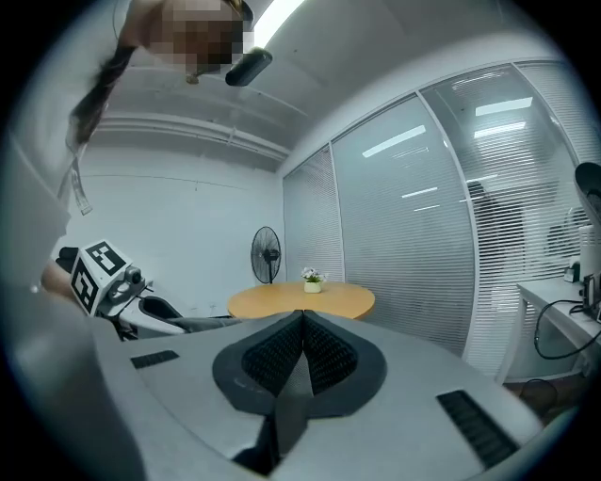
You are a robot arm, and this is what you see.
Measured from the camera, pixel (370,336) is 0.06 meters away.
The standing fan at (267,253) is at a depth of 1.91 meters.
Pixel (270,162) is at a depth of 2.50 meters.
Relative to the camera, pixel (191,186) sits at a depth of 1.70 meters.
The direct distance between pixel (250,116) and the standing fan at (267,253) works out to 2.46 meters.
